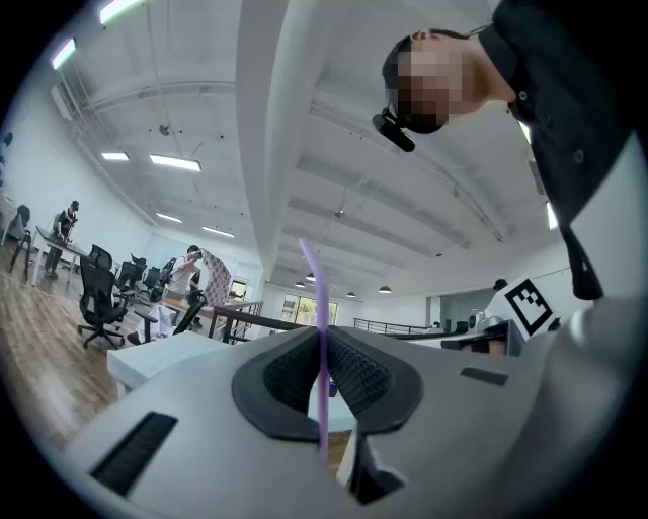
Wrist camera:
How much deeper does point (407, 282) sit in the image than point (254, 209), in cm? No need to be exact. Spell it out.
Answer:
Four hundred thirty-nine centimetres.
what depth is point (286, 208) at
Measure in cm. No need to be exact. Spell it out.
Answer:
Four hundred nineteen centimetres.
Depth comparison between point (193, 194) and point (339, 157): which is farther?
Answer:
Point (193, 194).
